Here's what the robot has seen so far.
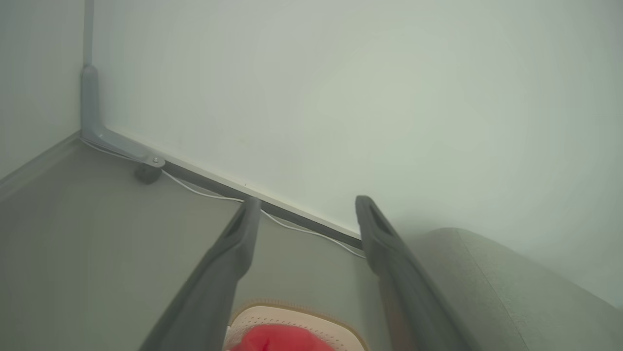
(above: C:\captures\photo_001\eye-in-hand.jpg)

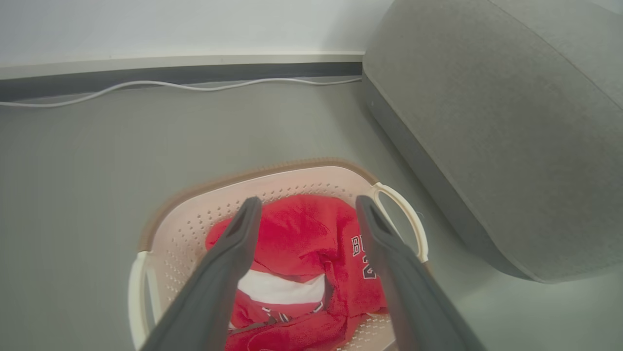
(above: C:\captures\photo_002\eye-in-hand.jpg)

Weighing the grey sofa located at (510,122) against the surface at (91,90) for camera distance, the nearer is the grey sofa located at (510,122).
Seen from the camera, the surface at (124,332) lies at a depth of 30 cm.
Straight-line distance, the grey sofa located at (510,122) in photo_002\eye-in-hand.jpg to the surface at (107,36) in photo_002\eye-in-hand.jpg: 68 cm.
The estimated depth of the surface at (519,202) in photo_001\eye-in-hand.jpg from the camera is 76 cm.
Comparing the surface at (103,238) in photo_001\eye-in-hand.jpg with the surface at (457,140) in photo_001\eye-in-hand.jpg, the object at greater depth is the surface at (457,140) in photo_001\eye-in-hand.jpg.
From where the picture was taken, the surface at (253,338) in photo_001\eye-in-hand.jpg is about 43 cm away.
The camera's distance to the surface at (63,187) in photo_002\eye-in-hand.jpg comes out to 37 cm.
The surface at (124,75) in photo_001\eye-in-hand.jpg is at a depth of 54 cm.
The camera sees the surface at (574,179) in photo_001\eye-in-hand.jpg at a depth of 69 cm.
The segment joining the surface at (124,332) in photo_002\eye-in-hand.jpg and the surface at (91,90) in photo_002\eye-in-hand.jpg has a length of 47 cm.
